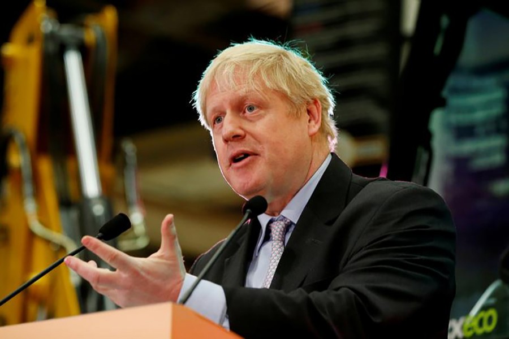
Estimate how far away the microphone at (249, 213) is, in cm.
507.5
